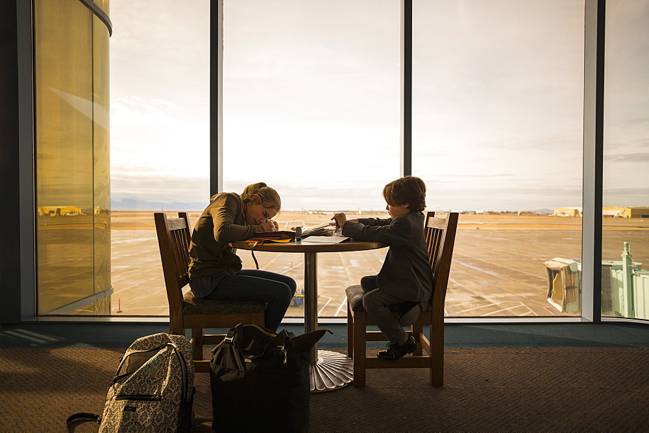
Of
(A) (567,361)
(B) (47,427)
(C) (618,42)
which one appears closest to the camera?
(B) (47,427)

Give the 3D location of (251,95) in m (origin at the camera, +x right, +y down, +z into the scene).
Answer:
(-0.59, -0.97, 3.40)

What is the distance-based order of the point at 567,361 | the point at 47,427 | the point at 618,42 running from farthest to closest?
the point at 618,42
the point at 567,361
the point at 47,427

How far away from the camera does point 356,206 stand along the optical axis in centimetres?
339

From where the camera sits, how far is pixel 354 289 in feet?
7.62

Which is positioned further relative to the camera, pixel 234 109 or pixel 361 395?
pixel 234 109

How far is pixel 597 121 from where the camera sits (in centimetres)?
320

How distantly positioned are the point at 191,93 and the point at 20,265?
1835 millimetres

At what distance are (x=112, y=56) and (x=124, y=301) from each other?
200cm

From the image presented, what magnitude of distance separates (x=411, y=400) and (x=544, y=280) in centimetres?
235

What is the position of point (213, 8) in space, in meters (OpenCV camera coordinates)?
(-0.83, -1.56, 3.17)

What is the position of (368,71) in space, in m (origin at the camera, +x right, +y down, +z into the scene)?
(0.35, -1.16, 3.40)

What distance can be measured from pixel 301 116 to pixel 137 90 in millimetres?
1321

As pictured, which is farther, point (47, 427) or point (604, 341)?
point (604, 341)

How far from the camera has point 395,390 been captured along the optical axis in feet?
6.77

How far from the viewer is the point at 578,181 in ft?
11.0

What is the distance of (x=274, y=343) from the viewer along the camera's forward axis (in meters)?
1.58

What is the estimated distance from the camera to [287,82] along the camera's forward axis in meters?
3.43

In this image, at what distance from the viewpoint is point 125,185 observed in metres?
3.46

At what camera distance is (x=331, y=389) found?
2.05m

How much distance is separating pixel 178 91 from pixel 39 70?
1096mm

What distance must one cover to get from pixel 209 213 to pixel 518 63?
2.76 m
